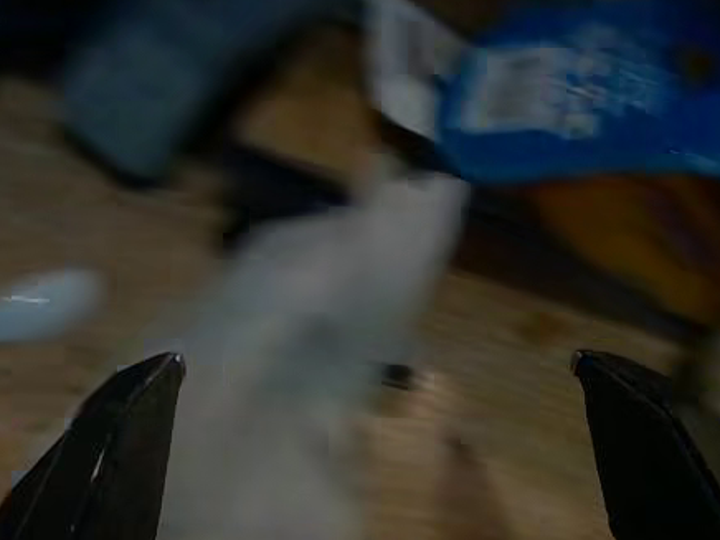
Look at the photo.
which one closer to camera, pixel (697, 111) or pixel (507, 47)? Answer: pixel (697, 111)
which one closer to camera, pixel (170, 284) or pixel (407, 7)? Answer: pixel (170, 284)
So how far away from us is pixel (587, 274) in this picture in mm? Answer: 228 mm
Quick one: depth of pixel (222, 71) in mm? Answer: 221 mm
How far is pixel (562, 225) from where the picture was taken in mm? Answer: 214 mm
In the actual world, pixel (407, 7) is how far from pixel (507, 47) in mm? Answer: 45 mm
How far apart are pixel (170, 284) and pixel (697, 111) in real space, point to point in mm? Answer: 155 mm
